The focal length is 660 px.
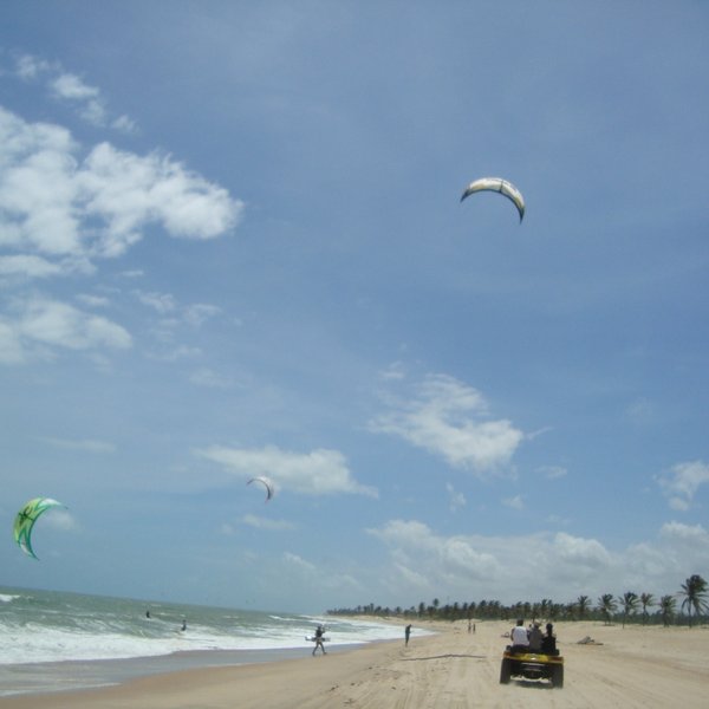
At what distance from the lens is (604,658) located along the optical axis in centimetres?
2409

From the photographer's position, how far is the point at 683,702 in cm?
1210

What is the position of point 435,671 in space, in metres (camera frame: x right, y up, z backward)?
(1.96, -7.67, -16.05)

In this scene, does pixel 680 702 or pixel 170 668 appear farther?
pixel 170 668

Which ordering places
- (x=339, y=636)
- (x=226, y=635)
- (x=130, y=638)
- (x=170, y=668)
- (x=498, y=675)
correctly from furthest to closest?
(x=339, y=636) → (x=226, y=635) → (x=130, y=638) → (x=170, y=668) → (x=498, y=675)

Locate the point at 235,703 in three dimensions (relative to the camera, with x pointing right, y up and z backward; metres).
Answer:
(-2.11, -6.20, -11.79)

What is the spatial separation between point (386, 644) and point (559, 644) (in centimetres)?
1084

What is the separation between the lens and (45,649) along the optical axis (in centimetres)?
2198

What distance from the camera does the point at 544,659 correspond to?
42.7ft

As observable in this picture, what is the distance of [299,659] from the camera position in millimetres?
26312

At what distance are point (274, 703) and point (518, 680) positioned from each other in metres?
5.59

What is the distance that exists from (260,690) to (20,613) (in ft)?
105

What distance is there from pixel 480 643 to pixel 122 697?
26.9 m

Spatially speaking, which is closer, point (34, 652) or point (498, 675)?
point (498, 675)

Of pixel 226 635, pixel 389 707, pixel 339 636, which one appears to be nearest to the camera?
pixel 389 707

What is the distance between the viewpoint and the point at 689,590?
3051 inches

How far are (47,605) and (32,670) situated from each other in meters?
47.5

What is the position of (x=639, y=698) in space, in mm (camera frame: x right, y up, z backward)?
(5240, -6325, -12188)

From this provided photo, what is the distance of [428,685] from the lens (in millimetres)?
13094

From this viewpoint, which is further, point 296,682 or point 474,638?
point 474,638

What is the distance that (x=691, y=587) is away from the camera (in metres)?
77.3

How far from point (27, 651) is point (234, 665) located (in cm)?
654

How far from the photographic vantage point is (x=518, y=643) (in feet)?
44.1
